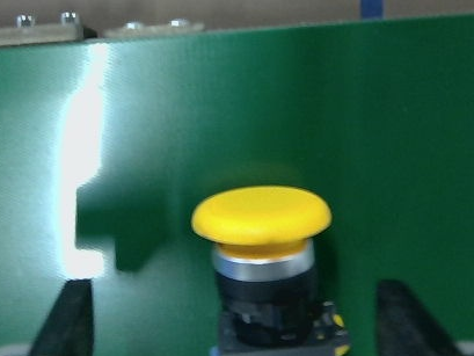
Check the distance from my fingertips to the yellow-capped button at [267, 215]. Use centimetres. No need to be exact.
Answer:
Roughly 3 centimetres
